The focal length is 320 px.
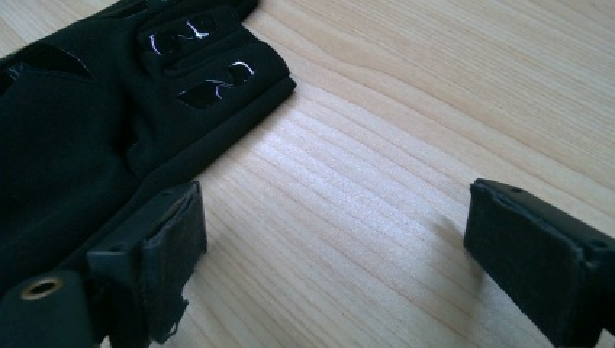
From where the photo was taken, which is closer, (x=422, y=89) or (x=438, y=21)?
(x=422, y=89)

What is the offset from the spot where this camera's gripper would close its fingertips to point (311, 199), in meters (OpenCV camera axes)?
(-0.007, 0.003, 0.000)

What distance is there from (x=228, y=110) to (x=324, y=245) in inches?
2.38

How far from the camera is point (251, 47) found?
13.2 cm

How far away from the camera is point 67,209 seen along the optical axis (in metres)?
0.10

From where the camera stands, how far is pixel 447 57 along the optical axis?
145 millimetres

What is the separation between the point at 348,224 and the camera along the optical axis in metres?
0.11

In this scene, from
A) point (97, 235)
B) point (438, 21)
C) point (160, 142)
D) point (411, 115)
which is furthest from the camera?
point (438, 21)

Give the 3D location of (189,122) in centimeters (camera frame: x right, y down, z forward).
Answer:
(-4.3, -1.9, 11.4)

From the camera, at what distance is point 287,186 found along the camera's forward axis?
4.50 inches

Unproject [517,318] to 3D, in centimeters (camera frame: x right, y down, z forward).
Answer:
(6.4, 4.4, 9.6)

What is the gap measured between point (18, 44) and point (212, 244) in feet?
0.46

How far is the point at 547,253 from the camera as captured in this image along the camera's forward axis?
0.06 m

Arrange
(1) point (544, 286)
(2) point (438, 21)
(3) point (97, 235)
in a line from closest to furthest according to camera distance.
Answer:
1. (1) point (544, 286)
2. (3) point (97, 235)
3. (2) point (438, 21)

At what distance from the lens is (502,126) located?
0.13m

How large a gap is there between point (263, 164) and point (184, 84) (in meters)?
0.04

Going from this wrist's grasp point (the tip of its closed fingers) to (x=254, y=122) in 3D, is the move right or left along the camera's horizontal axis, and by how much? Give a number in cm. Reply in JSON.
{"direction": "left", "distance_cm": 2.9}

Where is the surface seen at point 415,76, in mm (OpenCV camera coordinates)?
(48, -43, 140)

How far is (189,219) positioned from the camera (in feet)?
0.25

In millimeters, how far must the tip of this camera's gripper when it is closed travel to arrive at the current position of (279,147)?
27

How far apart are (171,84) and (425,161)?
100 mm

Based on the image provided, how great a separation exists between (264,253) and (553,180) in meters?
0.11

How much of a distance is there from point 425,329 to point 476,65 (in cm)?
11.6

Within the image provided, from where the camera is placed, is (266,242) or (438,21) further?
(438,21)

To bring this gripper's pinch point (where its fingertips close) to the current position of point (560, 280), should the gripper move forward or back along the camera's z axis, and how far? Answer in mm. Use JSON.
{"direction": "back", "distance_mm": 53}

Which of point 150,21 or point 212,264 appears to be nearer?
point 212,264

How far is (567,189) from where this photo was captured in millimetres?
115
